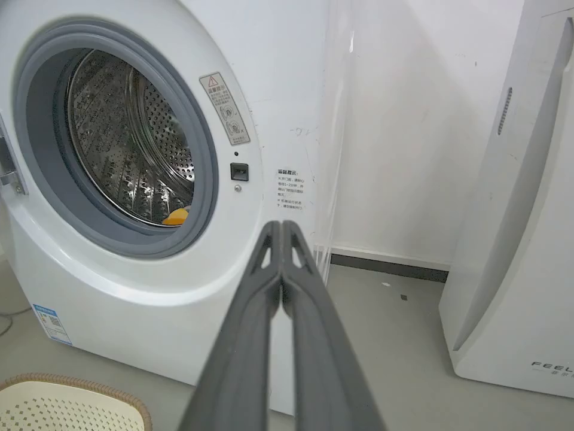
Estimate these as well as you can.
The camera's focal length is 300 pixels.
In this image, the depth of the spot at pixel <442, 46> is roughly 26 inches.
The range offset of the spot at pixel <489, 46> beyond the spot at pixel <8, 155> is 8 inches.
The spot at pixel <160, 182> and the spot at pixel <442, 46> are 29 inches apart.
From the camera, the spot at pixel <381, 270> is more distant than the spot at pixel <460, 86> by 12 inches.
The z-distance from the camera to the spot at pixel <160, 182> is 28 inches.
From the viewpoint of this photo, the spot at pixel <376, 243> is 37 inches away.
